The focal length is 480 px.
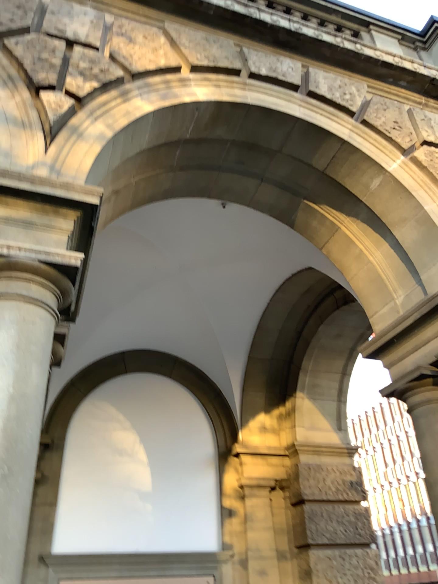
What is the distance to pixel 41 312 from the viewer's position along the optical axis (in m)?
2.17

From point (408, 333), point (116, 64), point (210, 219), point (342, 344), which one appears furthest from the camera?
point (210, 219)

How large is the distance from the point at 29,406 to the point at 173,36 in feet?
9.33

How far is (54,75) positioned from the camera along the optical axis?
9.49 ft

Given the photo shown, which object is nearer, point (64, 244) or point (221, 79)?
point (64, 244)

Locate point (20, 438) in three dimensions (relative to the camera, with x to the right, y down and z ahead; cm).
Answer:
(-78, 60, 191)

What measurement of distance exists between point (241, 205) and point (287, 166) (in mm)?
612

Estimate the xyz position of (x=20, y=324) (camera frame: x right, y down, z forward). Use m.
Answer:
(-0.84, 0.16, 2.07)

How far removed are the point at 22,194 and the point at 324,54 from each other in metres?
2.96

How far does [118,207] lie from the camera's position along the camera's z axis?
3.96 meters

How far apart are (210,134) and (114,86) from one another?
35.2 inches

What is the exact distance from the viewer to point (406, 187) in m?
3.69

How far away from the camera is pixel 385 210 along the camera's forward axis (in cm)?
384

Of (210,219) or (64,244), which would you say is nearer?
(64,244)

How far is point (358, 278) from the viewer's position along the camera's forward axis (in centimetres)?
427

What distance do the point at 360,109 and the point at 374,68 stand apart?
0.60m

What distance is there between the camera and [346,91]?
13.0 ft

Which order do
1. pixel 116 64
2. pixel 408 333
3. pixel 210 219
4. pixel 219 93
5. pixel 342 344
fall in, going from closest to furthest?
pixel 116 64
pixel 219 93
pixel 408 333
pixel 342 344
pixel 210 219

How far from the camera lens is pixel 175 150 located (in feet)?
12.4

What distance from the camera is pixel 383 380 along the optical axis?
3.81 meters

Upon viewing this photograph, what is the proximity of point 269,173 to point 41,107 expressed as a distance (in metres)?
2.06

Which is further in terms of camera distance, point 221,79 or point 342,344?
point 342,344

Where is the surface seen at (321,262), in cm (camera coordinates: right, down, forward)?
(101, -23, 472)
